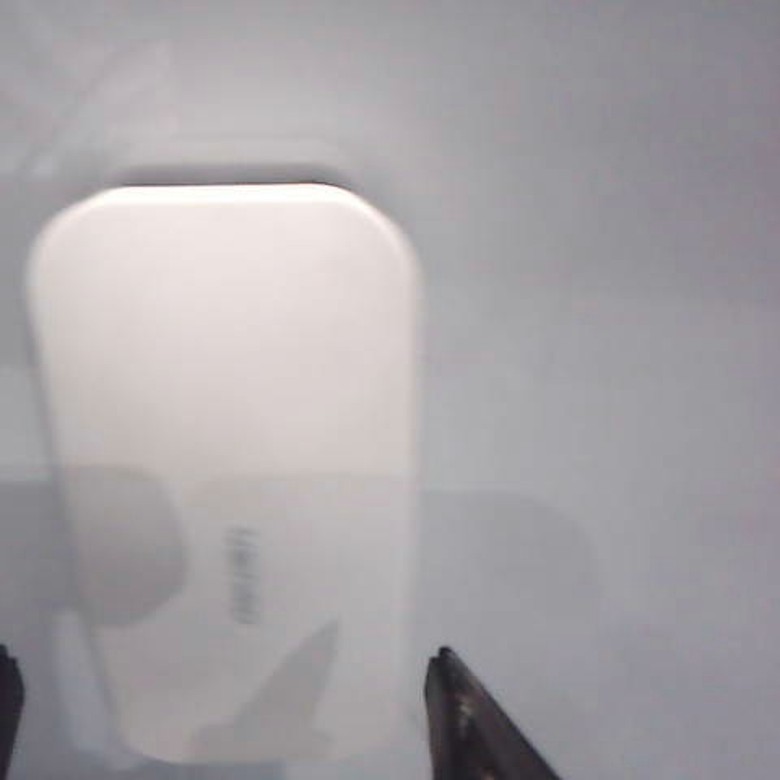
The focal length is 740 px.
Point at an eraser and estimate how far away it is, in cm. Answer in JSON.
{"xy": [231, 472], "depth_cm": 13.1}
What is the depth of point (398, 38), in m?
0.129
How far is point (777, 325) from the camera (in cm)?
15.4
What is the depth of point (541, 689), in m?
0.192
